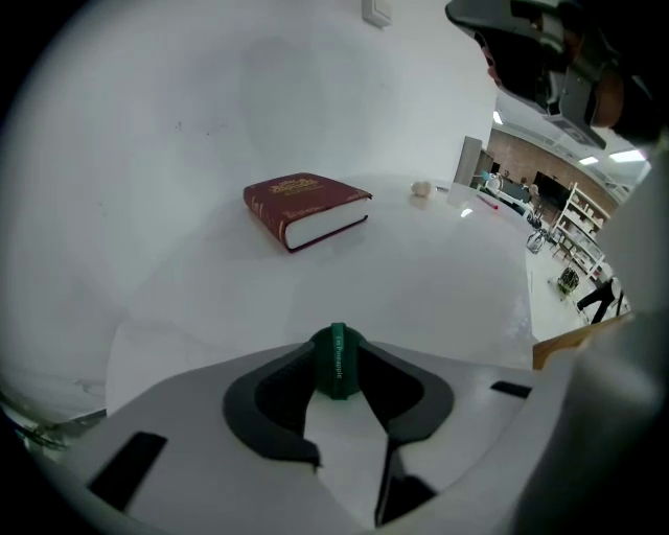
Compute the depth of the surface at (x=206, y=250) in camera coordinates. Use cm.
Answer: approximately 22.0 cm
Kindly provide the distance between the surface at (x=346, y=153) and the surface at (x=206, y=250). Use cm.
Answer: approximately 45.9 cm
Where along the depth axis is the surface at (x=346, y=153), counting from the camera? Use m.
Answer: approximately 0.427 m
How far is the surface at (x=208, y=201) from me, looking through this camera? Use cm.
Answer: approximately 29.6 cm
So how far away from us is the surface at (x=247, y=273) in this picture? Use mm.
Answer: approximately 184 mm
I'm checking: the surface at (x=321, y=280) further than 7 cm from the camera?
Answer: yes
